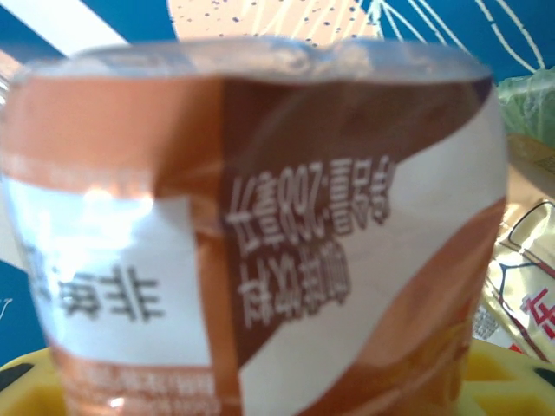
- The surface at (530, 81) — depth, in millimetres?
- Depth: 160 millimetres.
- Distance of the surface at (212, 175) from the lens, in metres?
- About 0.043 metres.
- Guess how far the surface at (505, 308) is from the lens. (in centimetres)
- Roughly 13.6 centimetres.
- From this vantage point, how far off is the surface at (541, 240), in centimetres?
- The depth is 12.4 centimetres.
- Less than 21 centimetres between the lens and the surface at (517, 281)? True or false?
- true
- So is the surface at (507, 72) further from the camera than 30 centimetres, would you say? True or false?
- false
